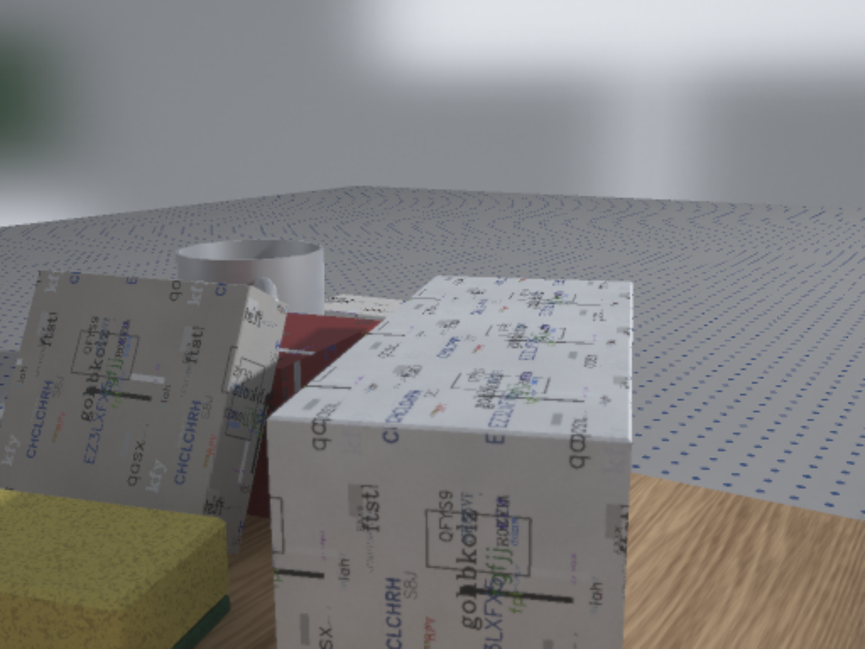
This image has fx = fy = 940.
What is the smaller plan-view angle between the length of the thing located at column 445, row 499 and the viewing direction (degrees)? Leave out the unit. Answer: 12
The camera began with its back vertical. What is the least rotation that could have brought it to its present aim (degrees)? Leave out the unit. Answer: 13
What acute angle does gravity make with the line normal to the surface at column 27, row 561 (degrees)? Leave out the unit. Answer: 0
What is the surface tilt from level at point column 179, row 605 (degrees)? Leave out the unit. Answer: 90
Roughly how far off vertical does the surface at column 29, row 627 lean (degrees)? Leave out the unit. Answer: 0
